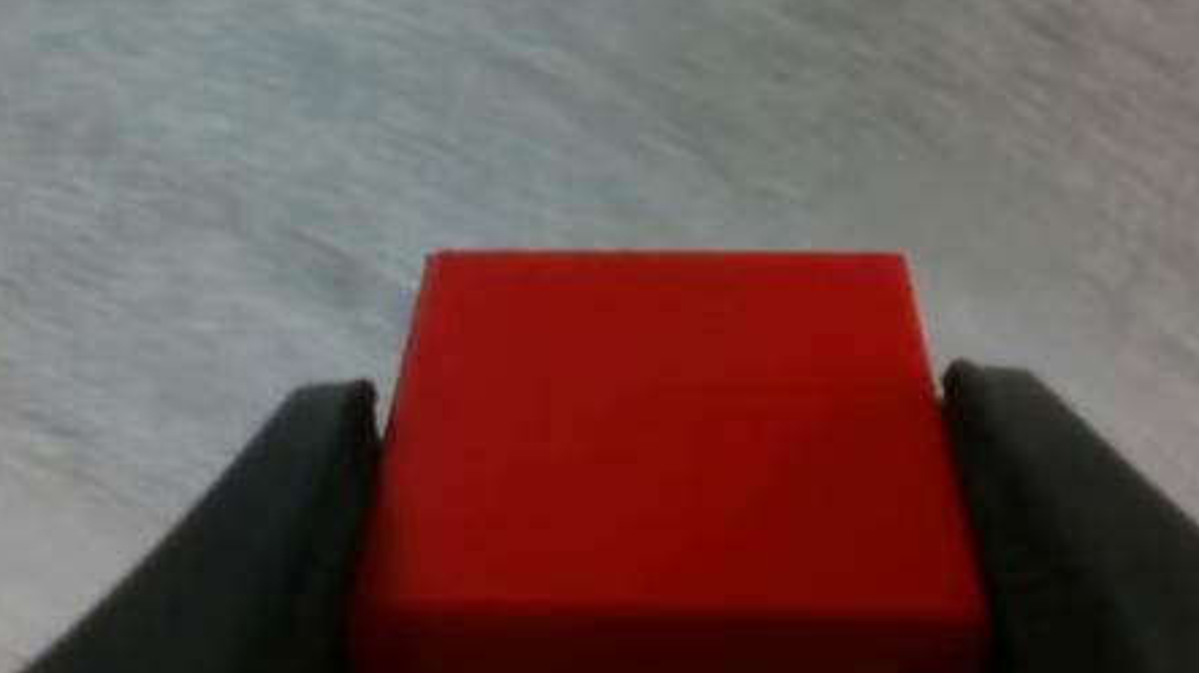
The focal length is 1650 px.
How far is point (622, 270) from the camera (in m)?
0.133
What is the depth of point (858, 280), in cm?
13.2
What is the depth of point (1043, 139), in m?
0.313
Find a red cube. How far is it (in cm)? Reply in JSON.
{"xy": [668, 538], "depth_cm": 10.7}
